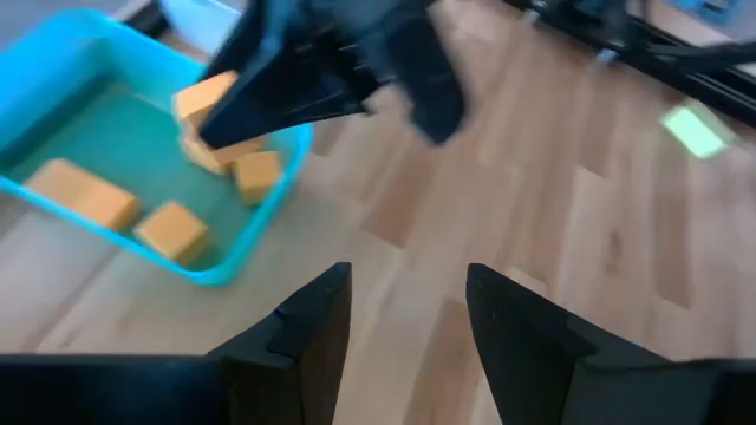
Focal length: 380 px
### Does the right half of the photo contain more or less of the orange block near (62, 182) than the left half?
less

### After the wrist spins the camera 360 degrees about its viewing axis, where does the teal bin near (92, 78) appear, left or right?
left

